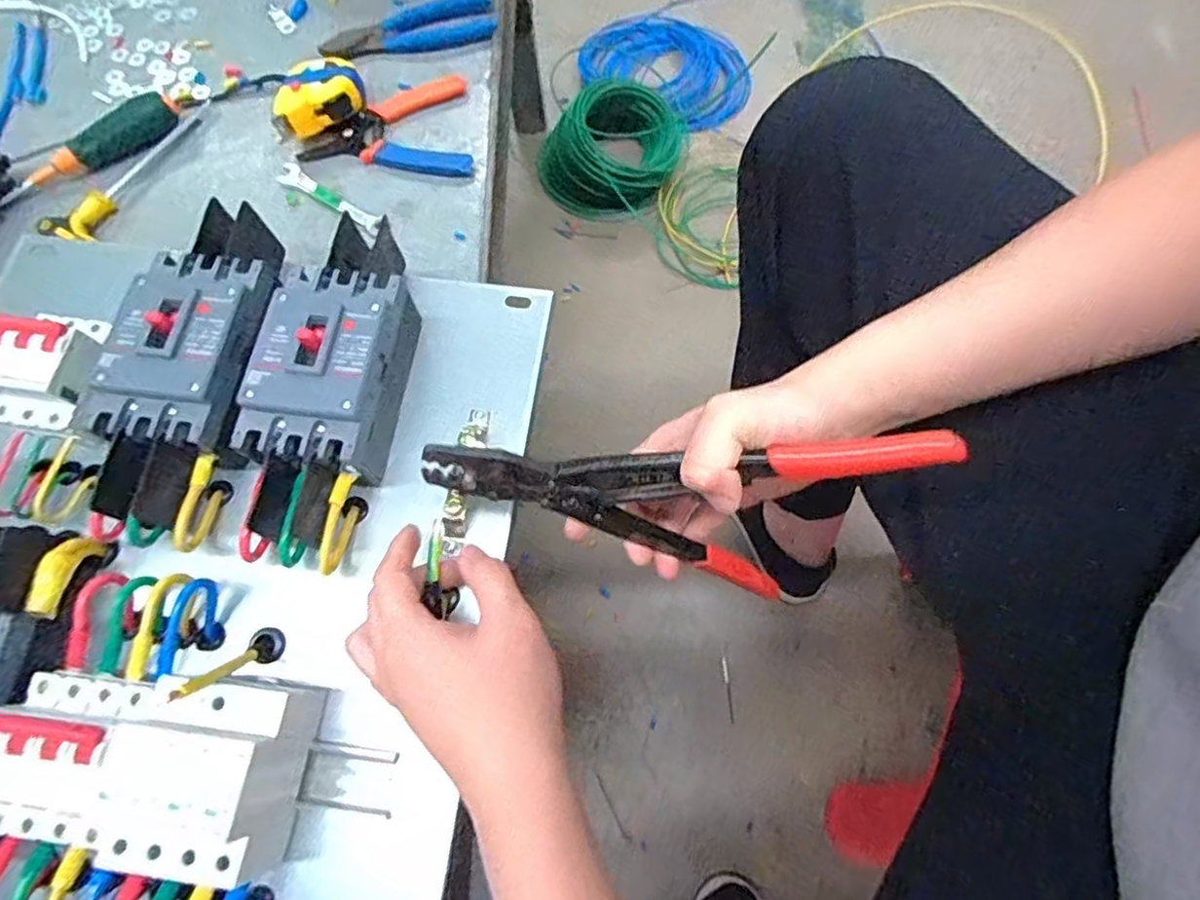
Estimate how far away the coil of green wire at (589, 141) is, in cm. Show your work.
Opposite edges: (652, 88), (568, 212)
Actual size across the line of sight: about 23.8 cm
Size in pixels = sqrt((652 - 568)^2 + (212 - 88)^2) = 150 px
Focal length: about 640 px
Distance = focal length * actual size / size in pixels = 640 * 23.8 / 150 = 101.5 cm
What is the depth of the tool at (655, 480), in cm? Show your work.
Opposite edges: (421, 473), (967, 459)
Actual size across the line of sight: about 32.2 cm
Size in pixels = sqrt((967 - 421)^2 + (473 - 459)^2) = 546 px
Distance = focal length * actual size / size in pixels = 640 * 32.2 / 546 = 37.7 cm
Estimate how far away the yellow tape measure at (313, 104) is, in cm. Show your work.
Opposite edges: (272, 117), (359, 74)
Actual size across the line of sight: about 8.4 cm
Size in pixels = sqrt((359 - 272)^2 + (117 - 74)^2) = 97 px
Distance = focal length * actual size / size in pixels = 640 * 8.4 / 97 = 55.4 cm
